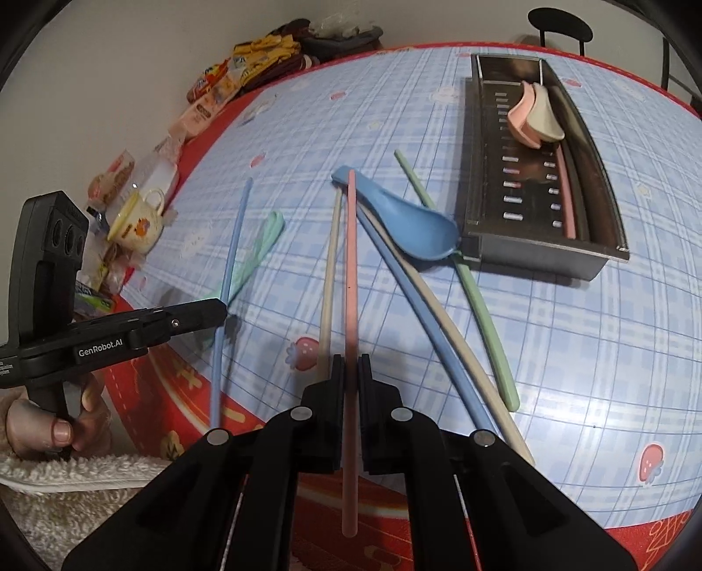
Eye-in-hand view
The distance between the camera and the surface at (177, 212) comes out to 0.39m.
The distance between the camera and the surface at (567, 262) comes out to 0.11m.
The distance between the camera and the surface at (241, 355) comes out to 0.20m.
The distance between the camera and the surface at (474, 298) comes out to 0.14m.
